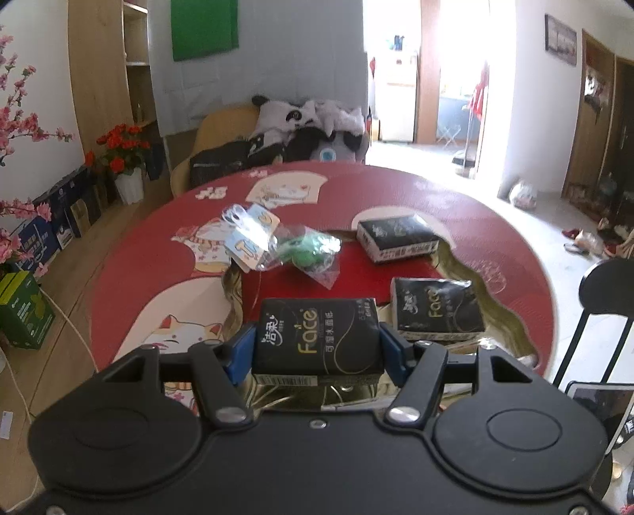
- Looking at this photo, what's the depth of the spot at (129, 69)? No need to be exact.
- 111 cm
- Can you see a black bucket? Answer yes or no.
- no
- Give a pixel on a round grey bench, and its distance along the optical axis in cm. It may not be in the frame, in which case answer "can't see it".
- can't see it
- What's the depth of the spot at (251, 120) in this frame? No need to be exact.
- 143 cm
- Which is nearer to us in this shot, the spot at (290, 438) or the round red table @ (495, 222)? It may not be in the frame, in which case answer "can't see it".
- the spot at (290, 438)
